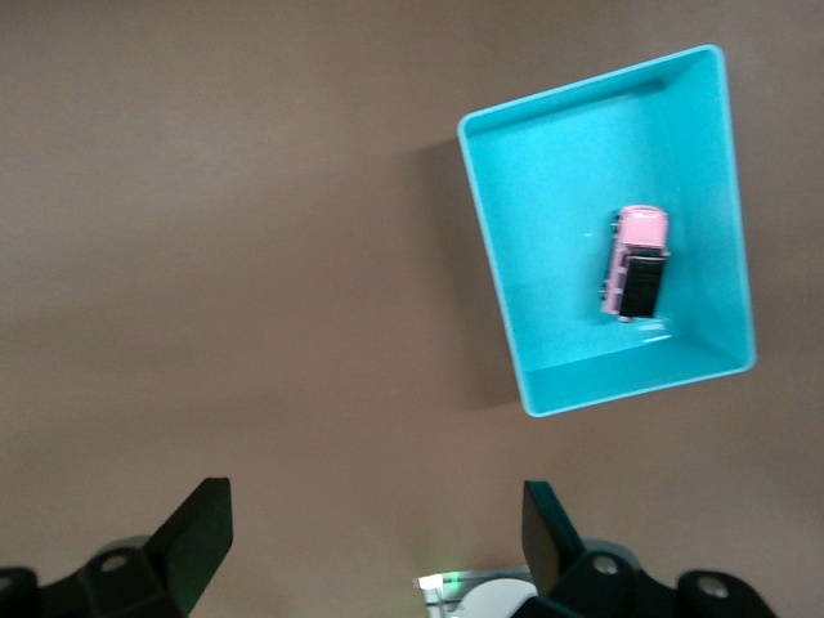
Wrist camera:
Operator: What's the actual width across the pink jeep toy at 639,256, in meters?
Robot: I'd estimate 0.053 m.
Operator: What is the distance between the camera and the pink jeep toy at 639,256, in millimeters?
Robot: Depth: 539 mm.
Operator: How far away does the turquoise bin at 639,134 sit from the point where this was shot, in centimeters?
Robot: Roughly 54.9 cm from the viewpoint.
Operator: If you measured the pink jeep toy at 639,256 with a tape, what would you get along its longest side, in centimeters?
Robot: I'd say 12.9 cm.
